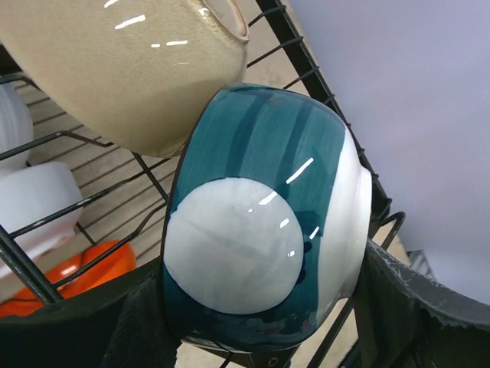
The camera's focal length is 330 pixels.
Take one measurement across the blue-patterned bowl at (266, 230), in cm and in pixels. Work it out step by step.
True size ≈ 6.3 cm
Opposite edges: (169, 204), (364, 240)
Size in the image = √((364 − 169)² + (240 − 204)²) = 198 px
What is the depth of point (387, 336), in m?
0.10
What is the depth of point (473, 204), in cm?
60.0
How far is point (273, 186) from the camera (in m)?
0.09
